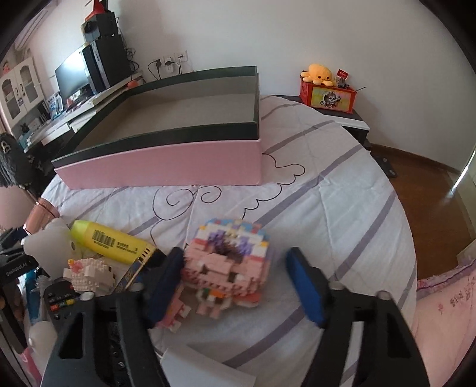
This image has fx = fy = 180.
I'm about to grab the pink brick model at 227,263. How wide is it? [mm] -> ~48 millimetres
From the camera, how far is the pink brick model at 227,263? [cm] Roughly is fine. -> ~10 centimetres
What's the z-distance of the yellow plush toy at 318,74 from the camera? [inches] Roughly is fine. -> ~30 inches
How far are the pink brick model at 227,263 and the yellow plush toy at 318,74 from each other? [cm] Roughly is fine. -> ~111 centimetres
